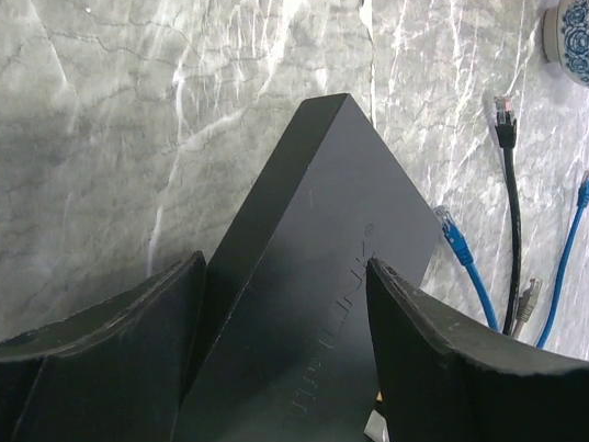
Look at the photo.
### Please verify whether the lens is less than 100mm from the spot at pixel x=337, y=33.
No.

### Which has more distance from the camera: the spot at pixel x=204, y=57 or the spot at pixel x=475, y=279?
The spot at pixel x=475, y=279.

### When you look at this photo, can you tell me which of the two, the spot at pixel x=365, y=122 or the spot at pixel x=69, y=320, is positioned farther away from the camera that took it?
The spot at pixel x=365, y=122.

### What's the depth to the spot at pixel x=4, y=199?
113mm.

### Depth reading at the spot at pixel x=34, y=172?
117mm.

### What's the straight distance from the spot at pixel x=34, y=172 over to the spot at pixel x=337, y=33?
140mm.

